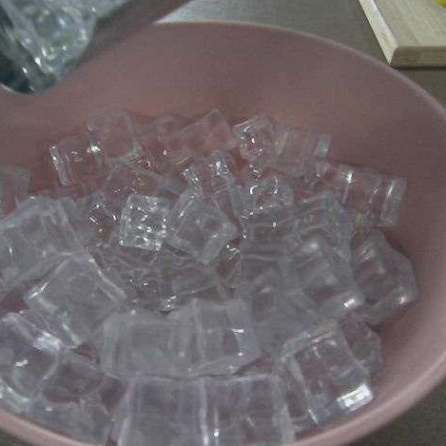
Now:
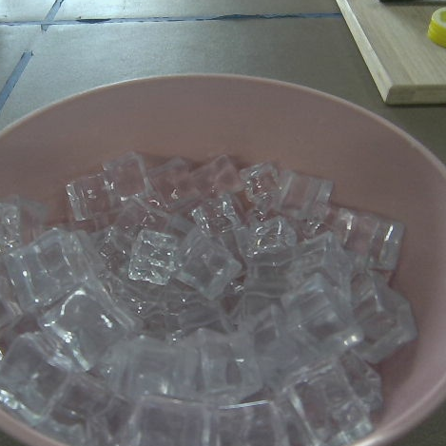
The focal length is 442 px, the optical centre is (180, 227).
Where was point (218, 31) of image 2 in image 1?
out of view
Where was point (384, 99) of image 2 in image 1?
[389, 61]
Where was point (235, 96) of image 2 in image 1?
[237, 42]
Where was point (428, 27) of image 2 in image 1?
out of view
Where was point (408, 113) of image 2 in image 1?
[413, 76]
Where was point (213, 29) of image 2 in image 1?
out of view
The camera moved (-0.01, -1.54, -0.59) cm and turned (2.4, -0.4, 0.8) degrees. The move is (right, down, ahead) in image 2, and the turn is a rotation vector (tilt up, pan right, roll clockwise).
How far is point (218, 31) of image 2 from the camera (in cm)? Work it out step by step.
Same point in image 1: out of view, so can't triangulate
Depth ≈ 48.1 cm
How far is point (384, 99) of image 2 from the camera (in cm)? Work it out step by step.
Same point in image 1: (389, 61)
Lens distortion: small
Without the rotation = (389, 61) rotated by (-2.4, 0.4, -0.8) degrees = (387, 78)
Disparity in y = 78 − 99 = -21 px
Pixels from centre = 78 − 227 = -149 px
Depth = (focal length × move down − pixels from centre × move ahead) ÷ disparity = (442 × (-1.54) − (-149) × (-0.59)) ÷ (-21) = (-680.68 − 87.91) ÷ (-21) = -768.59 ÷ (-21) = 36.6 cm
